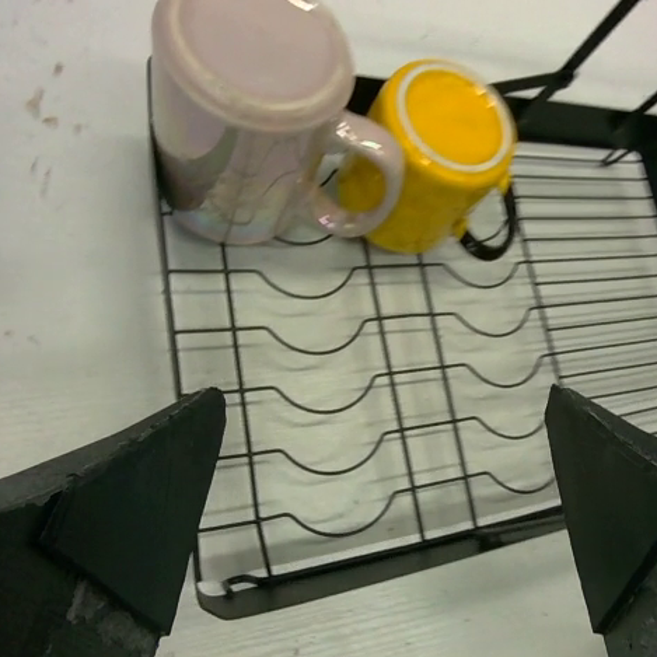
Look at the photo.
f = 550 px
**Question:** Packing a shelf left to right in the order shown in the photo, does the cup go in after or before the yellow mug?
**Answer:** Before.

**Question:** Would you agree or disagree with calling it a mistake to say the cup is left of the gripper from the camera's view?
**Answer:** Disagree.

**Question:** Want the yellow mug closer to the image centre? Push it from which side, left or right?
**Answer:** Right.

